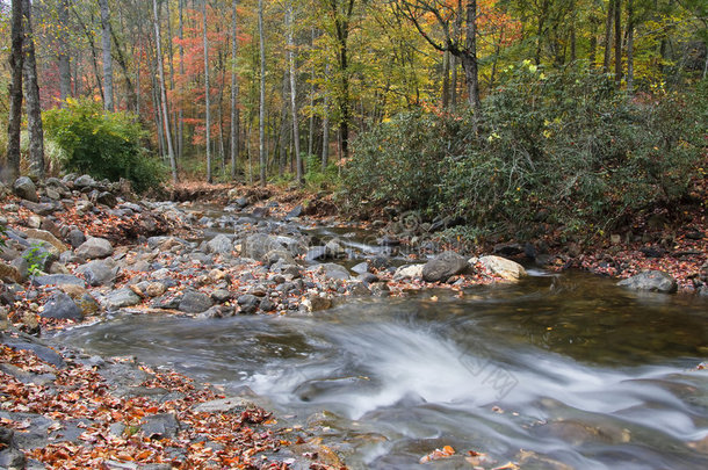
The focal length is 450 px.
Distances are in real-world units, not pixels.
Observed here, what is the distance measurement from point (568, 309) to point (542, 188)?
3.33m

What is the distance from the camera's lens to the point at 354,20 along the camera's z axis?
19078 mm

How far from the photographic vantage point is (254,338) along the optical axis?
6234 millimetres

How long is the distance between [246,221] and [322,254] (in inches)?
282

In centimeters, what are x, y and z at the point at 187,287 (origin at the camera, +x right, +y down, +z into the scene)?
(-289, 91, 781)

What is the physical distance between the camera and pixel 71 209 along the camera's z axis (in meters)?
11.2

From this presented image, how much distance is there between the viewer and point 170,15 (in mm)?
32938

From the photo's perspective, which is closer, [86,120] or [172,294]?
[172,294]

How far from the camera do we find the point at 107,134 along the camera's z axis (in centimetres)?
1545

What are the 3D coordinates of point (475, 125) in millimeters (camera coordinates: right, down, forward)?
(2960, -2663, 10992)

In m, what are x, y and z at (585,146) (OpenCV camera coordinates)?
(4.87, -1.85, 9.47)

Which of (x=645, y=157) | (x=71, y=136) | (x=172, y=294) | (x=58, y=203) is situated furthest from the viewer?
(x=71, y=136)

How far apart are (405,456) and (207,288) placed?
539 centimetres

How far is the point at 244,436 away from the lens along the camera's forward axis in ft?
11.4

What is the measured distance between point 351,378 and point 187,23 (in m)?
46.0

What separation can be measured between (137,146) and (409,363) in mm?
15186

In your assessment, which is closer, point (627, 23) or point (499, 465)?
point (499, 465)

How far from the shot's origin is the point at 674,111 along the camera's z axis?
9359 millimetres

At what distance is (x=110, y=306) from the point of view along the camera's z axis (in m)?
6.86

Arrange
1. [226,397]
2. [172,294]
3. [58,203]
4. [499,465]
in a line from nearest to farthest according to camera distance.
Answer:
[499,465]
[226,397]
[172,294]
[58,203]

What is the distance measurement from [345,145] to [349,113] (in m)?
1.42

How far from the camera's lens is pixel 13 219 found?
30.0ft

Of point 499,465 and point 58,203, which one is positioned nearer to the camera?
point 499,465
